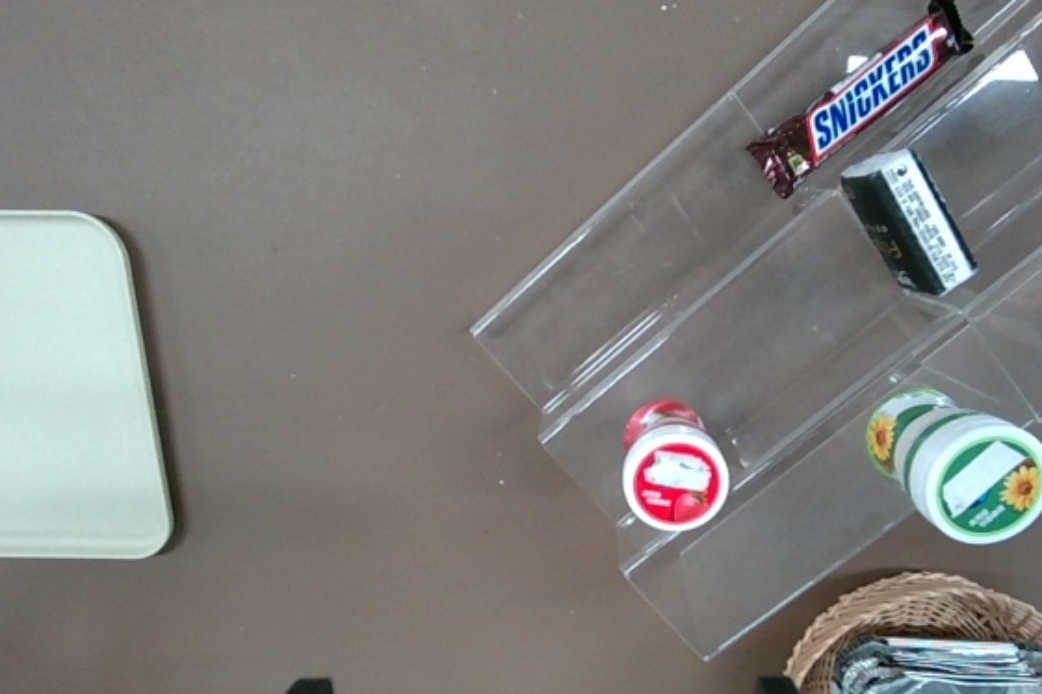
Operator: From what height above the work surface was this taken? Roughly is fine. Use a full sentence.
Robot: The camera is 21 inches above the work surface.
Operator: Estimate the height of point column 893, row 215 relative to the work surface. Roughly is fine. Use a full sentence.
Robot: Relative to the work surface, the height of point column 893, row 215 is 5 inches.
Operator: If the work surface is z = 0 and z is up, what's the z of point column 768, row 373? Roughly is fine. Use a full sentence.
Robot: Point column 768, row 373 is 3 inches above the work surface.
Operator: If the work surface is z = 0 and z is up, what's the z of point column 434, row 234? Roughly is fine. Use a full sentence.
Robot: Measured up from the work surface, point column 434, row 234 is at 0 inches.
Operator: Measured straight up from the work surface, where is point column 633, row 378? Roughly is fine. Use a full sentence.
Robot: Measured up from the work surface, point column 633, row 378 is at 3 inches.
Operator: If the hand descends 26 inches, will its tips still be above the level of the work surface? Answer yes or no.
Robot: No.
